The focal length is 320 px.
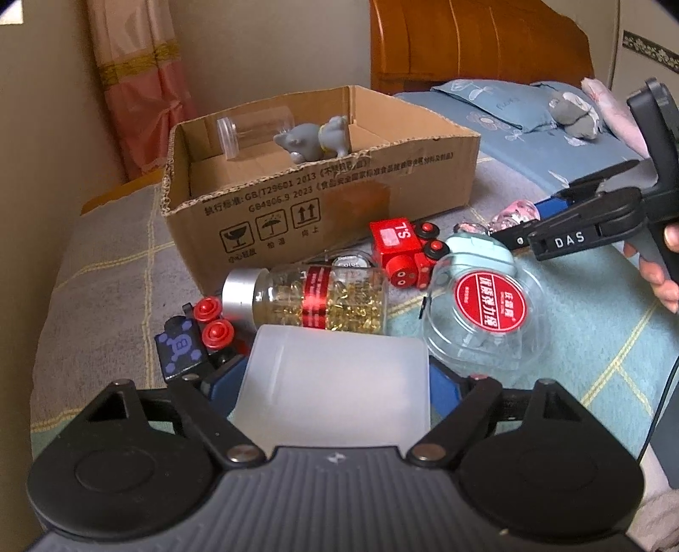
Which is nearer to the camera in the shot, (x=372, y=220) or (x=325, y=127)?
(x=372, y=220)

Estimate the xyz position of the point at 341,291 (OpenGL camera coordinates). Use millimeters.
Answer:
(3, -3, -164)

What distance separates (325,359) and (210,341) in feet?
0.234

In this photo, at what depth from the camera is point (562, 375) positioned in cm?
16.1

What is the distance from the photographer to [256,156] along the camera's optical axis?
13.80 inches

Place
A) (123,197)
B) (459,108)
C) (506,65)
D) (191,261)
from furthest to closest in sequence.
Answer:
(506,65)
(459,108)
(123,197)
(191,261)

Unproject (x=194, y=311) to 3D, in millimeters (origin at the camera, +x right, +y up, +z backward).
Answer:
(-85, -16, -177)

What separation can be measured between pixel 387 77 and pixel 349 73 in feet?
0.671

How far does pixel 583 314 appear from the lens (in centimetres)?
19.1

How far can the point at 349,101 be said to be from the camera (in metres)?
0.396

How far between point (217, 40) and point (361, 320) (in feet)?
3.721

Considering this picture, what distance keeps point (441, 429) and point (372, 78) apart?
1256mm

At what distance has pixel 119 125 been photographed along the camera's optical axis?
0.615 meters

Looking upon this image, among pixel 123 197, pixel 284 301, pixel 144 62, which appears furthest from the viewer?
pixel 144 62

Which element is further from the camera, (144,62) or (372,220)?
(144,62)

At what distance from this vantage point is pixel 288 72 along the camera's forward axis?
0.975 m

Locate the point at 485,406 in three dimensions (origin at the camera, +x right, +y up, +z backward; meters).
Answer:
(0.042, -0.034, -0.077)

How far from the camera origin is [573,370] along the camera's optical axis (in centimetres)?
16.2

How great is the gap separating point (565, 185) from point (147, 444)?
30.89 inches

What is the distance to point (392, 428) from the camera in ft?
0.349

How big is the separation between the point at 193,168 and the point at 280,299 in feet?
0.899

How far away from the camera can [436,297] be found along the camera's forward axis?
6.39 inches

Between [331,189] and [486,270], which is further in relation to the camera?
[331,189]
